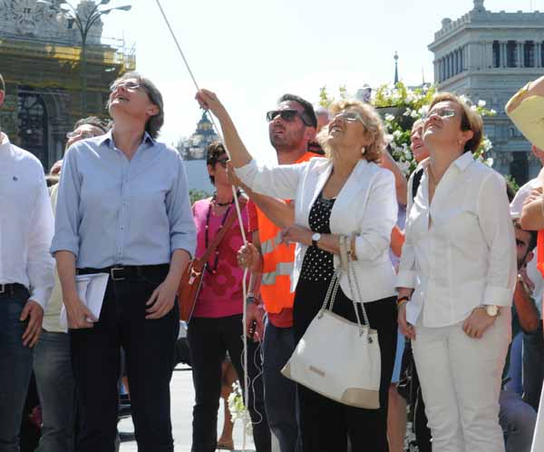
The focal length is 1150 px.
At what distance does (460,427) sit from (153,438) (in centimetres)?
147

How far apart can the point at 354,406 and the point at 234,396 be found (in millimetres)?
3285

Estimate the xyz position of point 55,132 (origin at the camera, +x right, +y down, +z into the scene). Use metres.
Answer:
(-12.84, -5.52, 68.31)

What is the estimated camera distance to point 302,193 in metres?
5.82

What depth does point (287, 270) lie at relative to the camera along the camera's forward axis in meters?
6.48

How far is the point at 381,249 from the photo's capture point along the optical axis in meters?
5.54

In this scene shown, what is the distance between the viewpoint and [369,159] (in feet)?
19.2

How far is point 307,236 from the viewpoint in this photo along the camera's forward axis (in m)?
5.59

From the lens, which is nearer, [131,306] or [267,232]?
[131,306]

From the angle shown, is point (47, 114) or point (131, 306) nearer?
point (131, 306)

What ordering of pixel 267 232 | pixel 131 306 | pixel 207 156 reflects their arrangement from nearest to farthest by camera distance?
pixel 131 306 → pixel 267 232 → pixel 207 156

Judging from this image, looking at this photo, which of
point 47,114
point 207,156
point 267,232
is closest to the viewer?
point 267,232

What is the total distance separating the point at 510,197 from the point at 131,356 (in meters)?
2.63

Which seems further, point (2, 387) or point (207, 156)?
point (207, 156)

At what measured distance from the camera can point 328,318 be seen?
214 inches

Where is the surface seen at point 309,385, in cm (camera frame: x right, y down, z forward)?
(18, 75, 546)

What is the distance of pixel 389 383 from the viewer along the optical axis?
561cm

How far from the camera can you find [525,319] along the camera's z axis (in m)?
6.62

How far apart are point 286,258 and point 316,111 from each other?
1306 millimetres

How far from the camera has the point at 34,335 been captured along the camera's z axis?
219 inches

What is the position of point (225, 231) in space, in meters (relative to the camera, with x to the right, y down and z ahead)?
(-0.31, 0.04, 7.64)

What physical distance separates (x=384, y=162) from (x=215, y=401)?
6.62 feet

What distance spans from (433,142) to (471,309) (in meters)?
0.88
